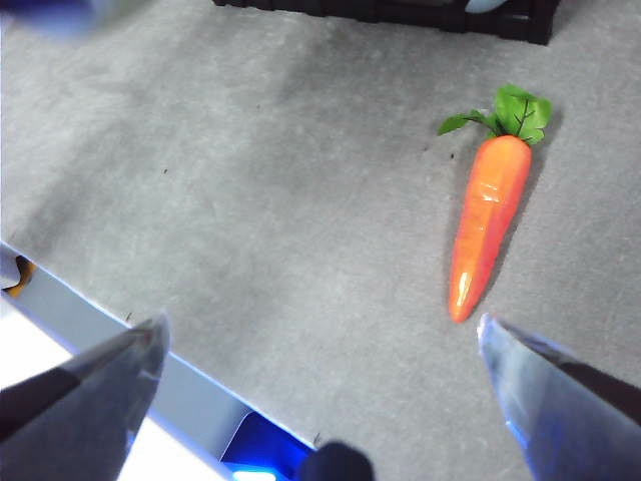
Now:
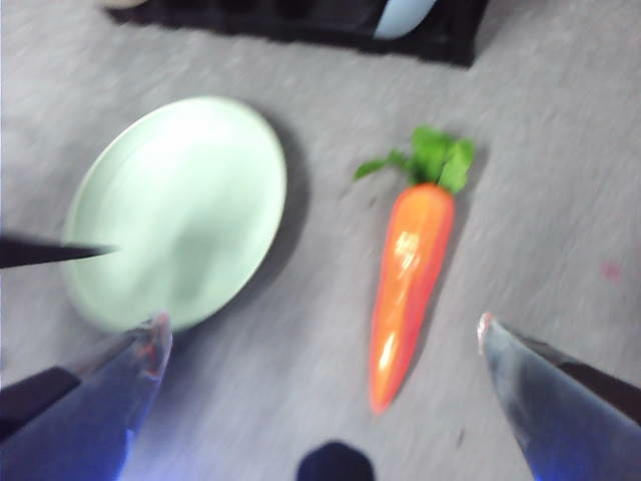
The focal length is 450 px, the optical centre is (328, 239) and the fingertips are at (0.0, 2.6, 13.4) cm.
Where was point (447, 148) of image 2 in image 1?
[527, 104]
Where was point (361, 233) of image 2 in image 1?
[440, 182]
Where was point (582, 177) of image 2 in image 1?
out of view
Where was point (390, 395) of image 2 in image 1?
[467, 311]
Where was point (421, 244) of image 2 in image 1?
[501, 185]
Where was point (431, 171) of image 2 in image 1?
[511, 124]
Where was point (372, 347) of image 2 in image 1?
[450, 272]
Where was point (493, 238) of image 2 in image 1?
[565, 187]
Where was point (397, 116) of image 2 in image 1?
[477, 84]
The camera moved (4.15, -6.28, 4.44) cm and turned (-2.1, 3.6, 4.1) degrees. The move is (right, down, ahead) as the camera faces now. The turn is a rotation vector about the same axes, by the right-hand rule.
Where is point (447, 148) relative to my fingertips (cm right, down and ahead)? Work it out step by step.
Same point in image 1: (527, 104)
Lens distortion: small
Without the rotation = (527, 104) rotated by (2.1, -3.6, -4.1) degrees = (486, 77)
Shift in y = 77 - 148 = -71 px
Pixels from centre = 77 - 239 = -162 px
Depth = (focal length * move down - pixels from centre * move ahead) / shift = (450 * (-6.28) - (-162) * 4.44) / (-71) = (-2826 - (-719.28)) / (-71) = -2106.72 / (-71) = 29.7 cm
Right of the camera = (x - centre x) * depth / focal length = (447 - 328) * 29.7 / 450 = 7.9 cm
Down from the camera = (y - centre y) * depth / focal length = (148 - 239) * 29.7 / 450 = -6.0 cm
From the fingertips = (right, down, depth) - fingertips = (7.9, -6.0, 29.7) - (0.0, 2.6, 13.4) = (7.9, -8.6, 16.3) cm
If I closed now, would that point be between the fingertips? no
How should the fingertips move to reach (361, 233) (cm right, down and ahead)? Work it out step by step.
Same point in image 1: (440, 182)
Lens distortion: small
Without the rotation = (440, 182) rotated by (2.1, -3.6, -4.1) degrees = (406, 159)
Shift in y = 159 - 233 = -74 px
Pixels from centre = 159 - 239 = -80 px
Depth = (focal length * move down - pixels from centre * move ahead) / shift = (450 * (-6.28) - (-80) * 4.44) / (-74) = (-2826 - (-355.2)) / (-74) = -2470.8 / (-74) = 33.4 cm
Right of the camera = (x - centre x) * depth / focal length = (361 - 328) * 33.4 / 450 = 2.4 cm
Down from the camera = (y - centre y) * depth / focal length = (233 - 239) * 33.4 / 450 = -0.4 cm
From the fingertips = (right, down, depth) - fingertips = (2.4, -0.4, 33.4) - (0.0, 2.6, 13.4) = (2.4, -3.0, 20.0) cm
If I closed now, would that point be between the fingertips? no
